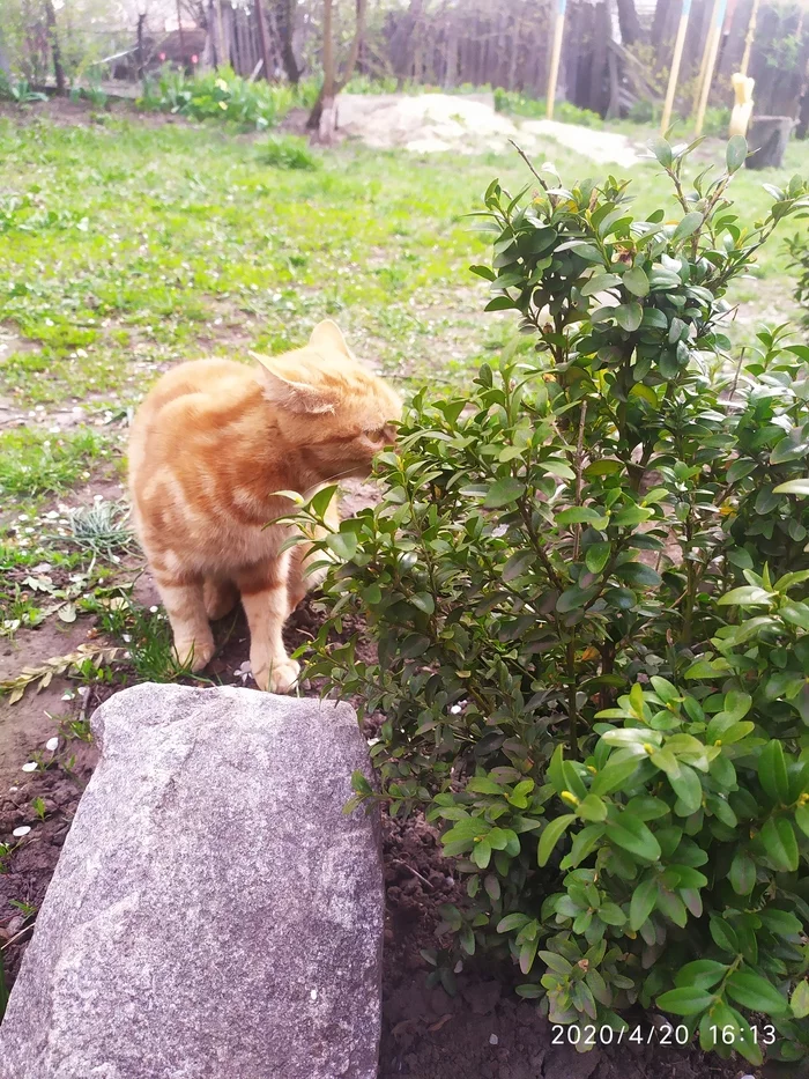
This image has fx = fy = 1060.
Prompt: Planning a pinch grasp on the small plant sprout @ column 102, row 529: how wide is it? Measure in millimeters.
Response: 84 mm

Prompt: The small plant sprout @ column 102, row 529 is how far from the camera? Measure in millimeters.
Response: 1274 mm

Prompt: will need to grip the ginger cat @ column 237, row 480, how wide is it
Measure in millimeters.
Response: 224 mm

